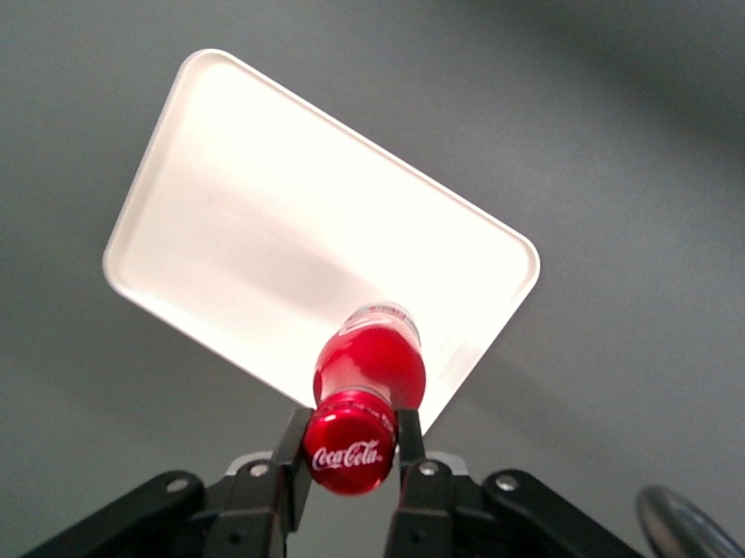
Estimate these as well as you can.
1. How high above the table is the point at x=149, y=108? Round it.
0 centimetres
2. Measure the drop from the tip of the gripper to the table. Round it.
27 centimetres
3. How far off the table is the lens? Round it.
40 centimetres
